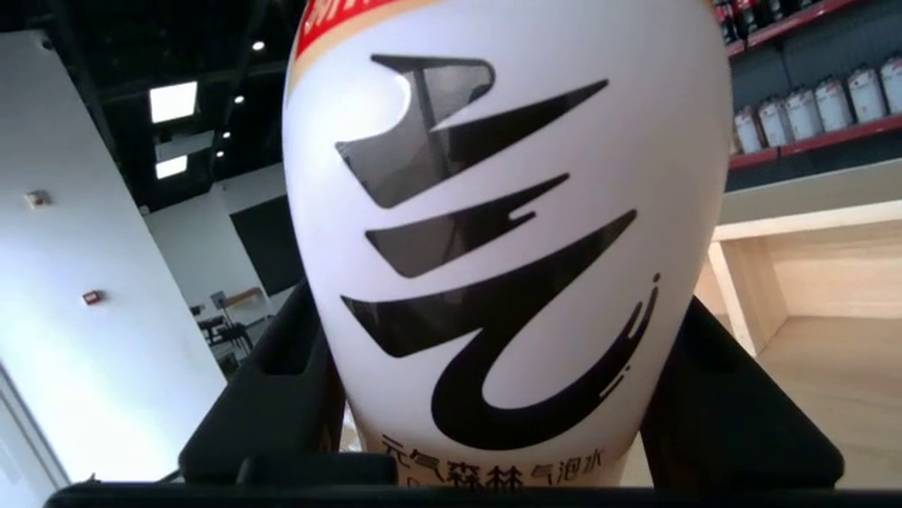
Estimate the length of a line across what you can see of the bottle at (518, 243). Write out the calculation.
True size ~ 6.1 cm
Opposite edges: (298, 243), (706, 243)
Size in the image = 706 - 298 = 408 px
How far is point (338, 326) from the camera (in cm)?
7.2
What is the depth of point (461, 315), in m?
0.06
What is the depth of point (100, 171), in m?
2.88
